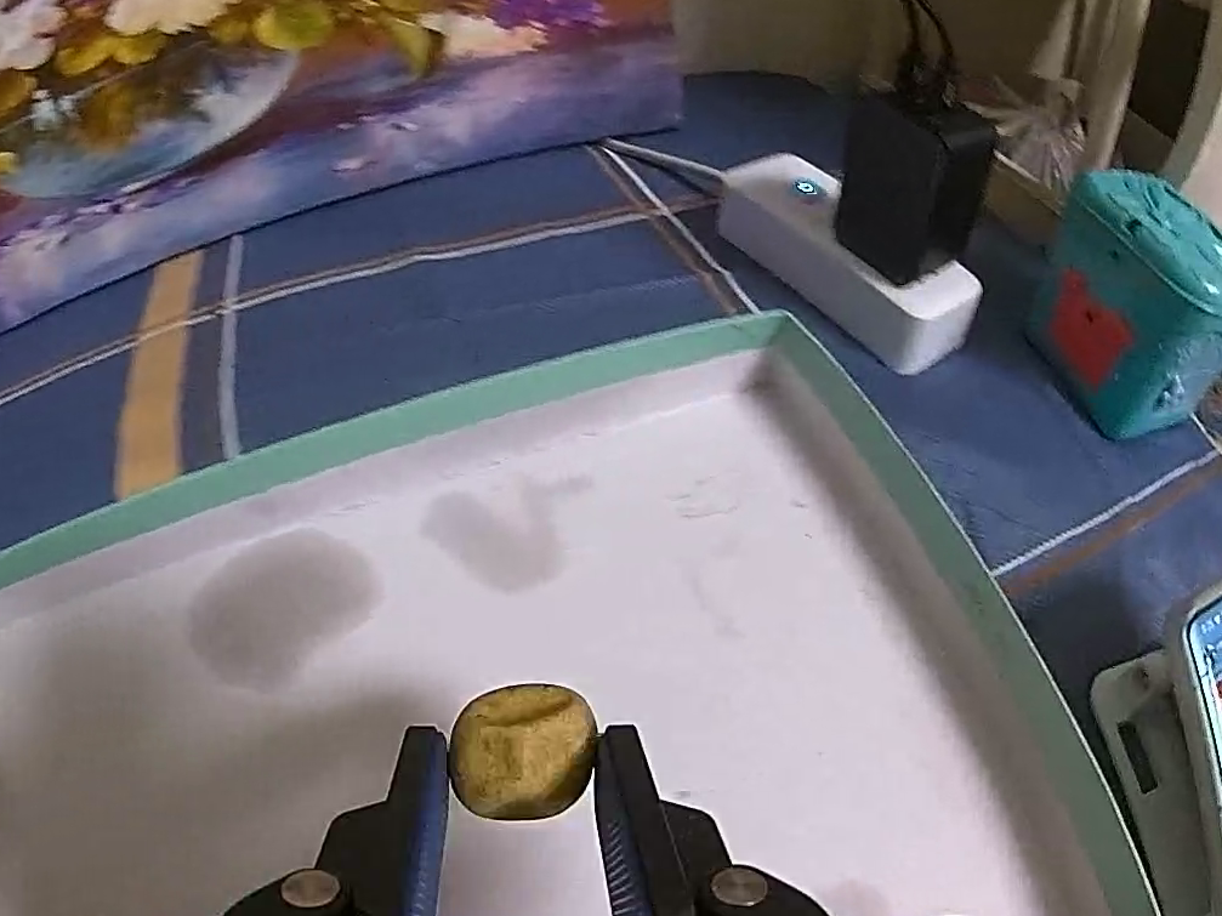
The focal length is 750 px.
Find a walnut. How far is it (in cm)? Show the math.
Position in the image: (523, 752)
Edges: (524, 683), (524, 821)
Span in pixels = 821 - 683 = 138 px
Physical span: about 2.3 cm
Depth = focal length * physical span / span in pixels = 750 * 2.3 / 138 = 12.5 cm
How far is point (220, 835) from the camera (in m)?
0.172
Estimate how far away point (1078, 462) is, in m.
0.208
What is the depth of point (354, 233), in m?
0.320
